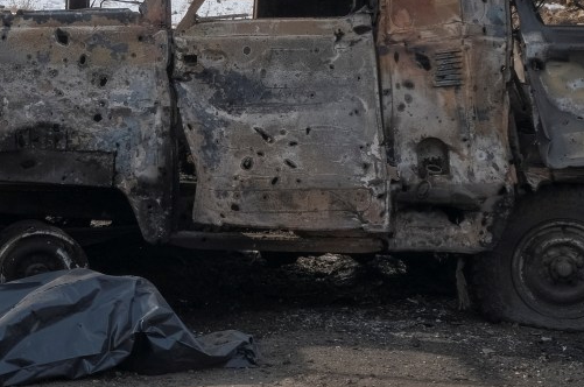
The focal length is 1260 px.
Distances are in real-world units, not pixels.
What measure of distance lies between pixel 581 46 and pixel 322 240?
5.50 feet

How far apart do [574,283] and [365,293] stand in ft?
4.24

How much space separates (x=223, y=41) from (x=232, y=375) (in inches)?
67.2

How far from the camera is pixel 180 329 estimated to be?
5749mm

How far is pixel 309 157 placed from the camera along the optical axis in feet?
21.0

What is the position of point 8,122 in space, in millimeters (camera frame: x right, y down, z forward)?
(-1391, -345, 6112)

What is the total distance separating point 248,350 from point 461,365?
3.35ft

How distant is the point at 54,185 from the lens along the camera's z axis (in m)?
6.40

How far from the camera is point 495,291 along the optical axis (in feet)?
22.5

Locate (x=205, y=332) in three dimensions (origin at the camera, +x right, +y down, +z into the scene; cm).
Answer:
(-45, 72, 655)

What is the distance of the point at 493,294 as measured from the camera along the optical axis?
6.88 m

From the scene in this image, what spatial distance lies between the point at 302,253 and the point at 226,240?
0.42 metres

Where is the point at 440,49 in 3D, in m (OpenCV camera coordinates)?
(0.75, -0.74, 6.47)

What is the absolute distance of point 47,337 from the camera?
5545mm

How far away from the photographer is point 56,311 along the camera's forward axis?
556 cm

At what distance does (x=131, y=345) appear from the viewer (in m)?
5.64

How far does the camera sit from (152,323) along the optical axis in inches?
224

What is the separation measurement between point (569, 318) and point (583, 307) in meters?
0.10
